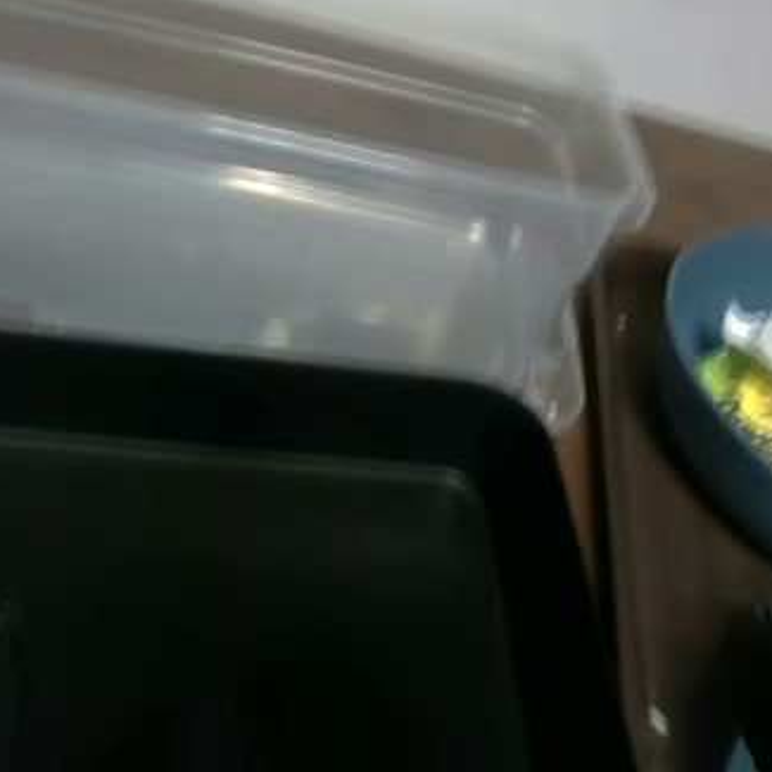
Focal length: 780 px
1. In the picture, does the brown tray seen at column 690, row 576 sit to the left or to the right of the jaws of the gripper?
right
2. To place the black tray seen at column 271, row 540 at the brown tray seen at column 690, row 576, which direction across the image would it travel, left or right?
right
